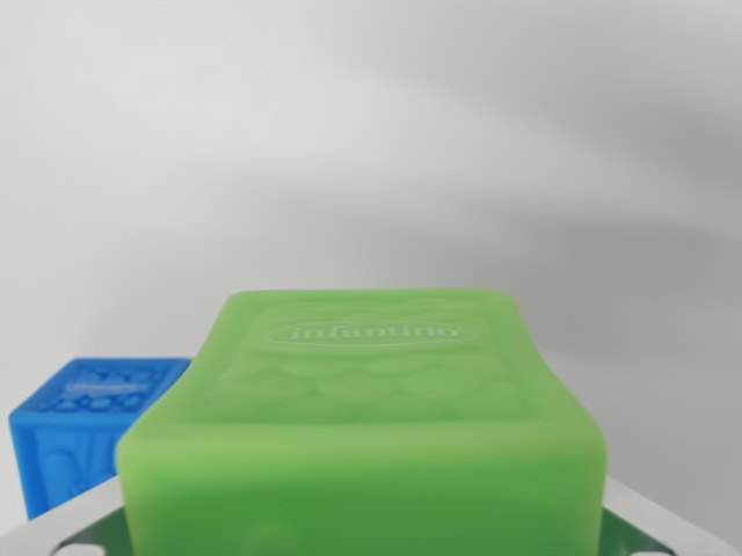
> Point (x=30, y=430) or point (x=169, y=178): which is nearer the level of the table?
Point (x=169, y=178).
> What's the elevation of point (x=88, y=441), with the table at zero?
48 mm.
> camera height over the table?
249 mm.
